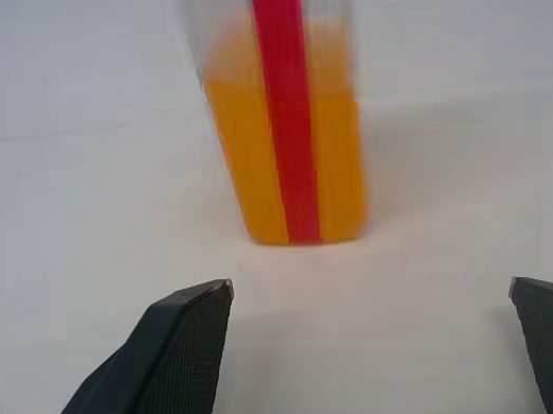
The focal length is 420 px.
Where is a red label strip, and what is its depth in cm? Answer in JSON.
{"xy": [278, 16], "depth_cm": 9.7}
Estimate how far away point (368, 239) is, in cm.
14.1
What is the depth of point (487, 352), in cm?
9.5
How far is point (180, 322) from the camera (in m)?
0.07
